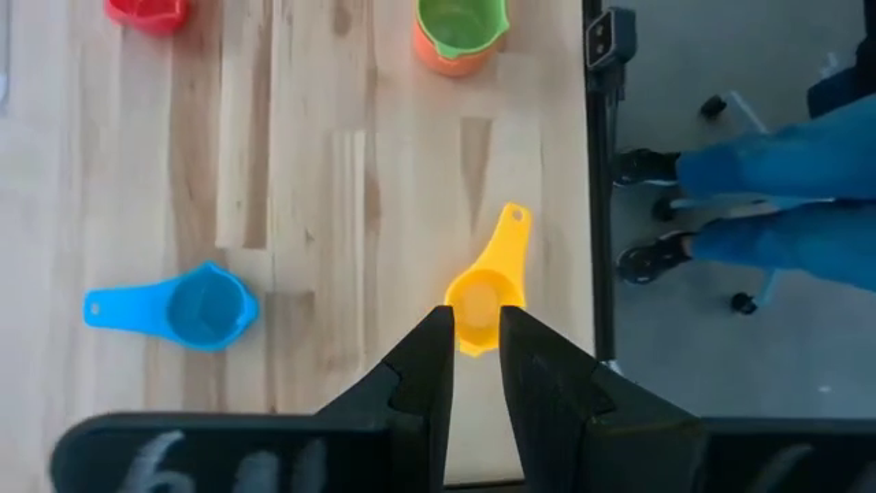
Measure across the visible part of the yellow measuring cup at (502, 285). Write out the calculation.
Real size ≈ 5.8 cm
Endpoints: (472, 265), (525, 301)
Apparent size = √((525 - 472)² + (301 - 265)²) = 64 px
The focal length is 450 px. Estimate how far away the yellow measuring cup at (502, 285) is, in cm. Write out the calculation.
Distance = focal length × real size / apparent size = 450 × 5.8 / 64 = 40.8 cm
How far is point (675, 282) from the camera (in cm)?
135.3
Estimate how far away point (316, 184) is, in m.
0.41
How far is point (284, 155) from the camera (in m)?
0.41
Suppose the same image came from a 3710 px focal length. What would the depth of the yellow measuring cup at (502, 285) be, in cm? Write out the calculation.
Distance = focal length × real size / apparent size = 3710 × 5.8 / 64 = 336.2 cm
